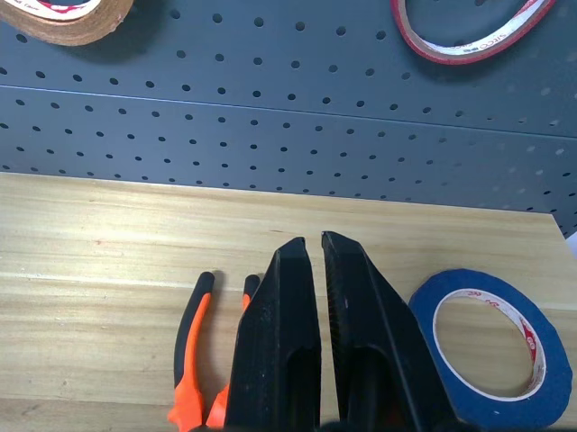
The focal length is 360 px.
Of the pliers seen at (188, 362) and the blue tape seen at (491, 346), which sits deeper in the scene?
The blue tape is further away.
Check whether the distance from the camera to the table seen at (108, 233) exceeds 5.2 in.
yep
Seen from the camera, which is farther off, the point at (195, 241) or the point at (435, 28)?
That would be the point at (195, 241).
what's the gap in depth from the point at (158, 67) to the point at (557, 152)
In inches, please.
2.2 in.
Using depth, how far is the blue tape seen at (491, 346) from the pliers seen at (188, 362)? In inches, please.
Somewhere around 8.6 in.
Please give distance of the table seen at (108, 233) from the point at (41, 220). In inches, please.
Estimated: 2.2 in.
